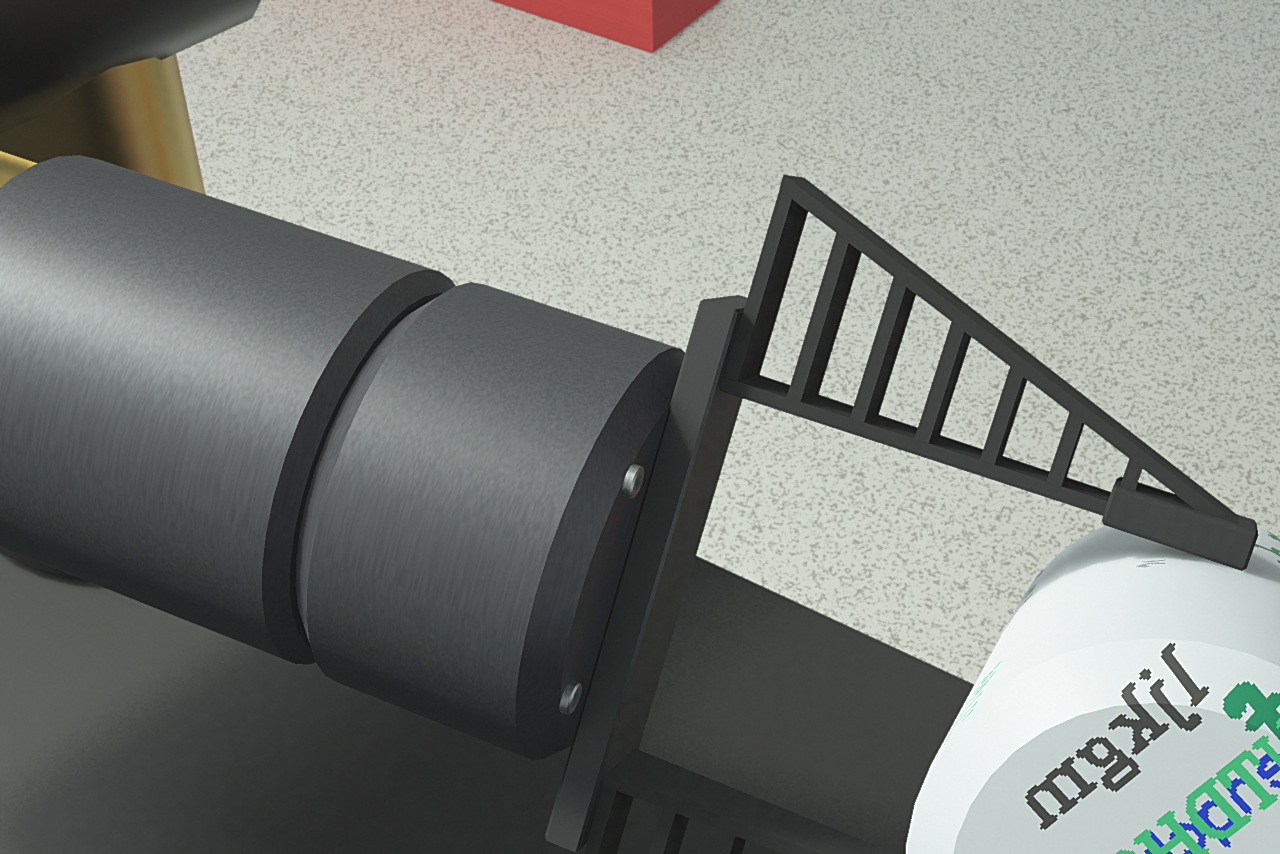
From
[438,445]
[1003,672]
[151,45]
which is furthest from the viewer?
[151,45]

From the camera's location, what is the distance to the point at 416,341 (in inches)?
10.75

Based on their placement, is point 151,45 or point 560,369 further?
point 151,45

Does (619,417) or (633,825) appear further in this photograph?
(633,825)

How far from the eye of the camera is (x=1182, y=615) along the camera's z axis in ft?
0.730

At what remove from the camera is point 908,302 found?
273mm

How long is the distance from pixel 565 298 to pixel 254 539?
1.383 metres

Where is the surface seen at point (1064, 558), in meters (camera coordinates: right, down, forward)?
(0.069, 0.021, 0.299)

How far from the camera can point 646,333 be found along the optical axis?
160.8 cm

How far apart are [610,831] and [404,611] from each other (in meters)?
0.054

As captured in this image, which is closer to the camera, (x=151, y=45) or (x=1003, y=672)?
(x=1003, y=672)

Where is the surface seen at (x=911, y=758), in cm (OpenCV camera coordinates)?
(6.3, 7.7, 42.7)

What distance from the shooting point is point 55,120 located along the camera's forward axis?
0.407 metres

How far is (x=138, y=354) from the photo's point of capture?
0.276 meters

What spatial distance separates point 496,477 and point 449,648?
2.6 centimetres

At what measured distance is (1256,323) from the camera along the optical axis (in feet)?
5.255

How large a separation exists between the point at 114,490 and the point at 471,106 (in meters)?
1.655

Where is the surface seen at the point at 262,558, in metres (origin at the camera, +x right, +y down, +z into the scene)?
(-0.056, 0.019, 0.273)

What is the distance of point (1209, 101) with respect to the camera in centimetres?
187.4

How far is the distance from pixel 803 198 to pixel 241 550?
0.321 feet

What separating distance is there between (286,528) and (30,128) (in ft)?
0.585

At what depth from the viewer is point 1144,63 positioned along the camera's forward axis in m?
1.932

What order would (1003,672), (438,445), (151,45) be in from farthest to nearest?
(151,45) > (438,445) > (1003,672)
